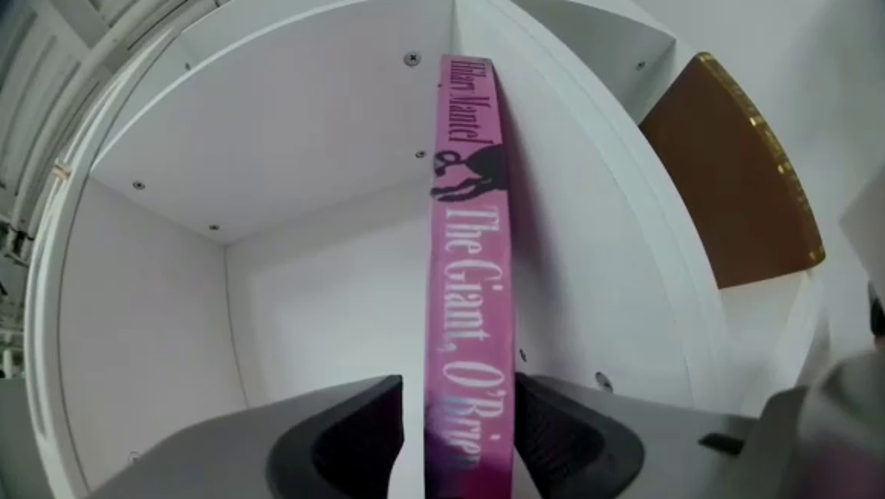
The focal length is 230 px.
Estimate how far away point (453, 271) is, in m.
0.082
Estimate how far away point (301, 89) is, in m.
0.147
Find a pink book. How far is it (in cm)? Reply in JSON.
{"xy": [470, 320], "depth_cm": 7.7}
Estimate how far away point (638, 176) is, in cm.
6.6
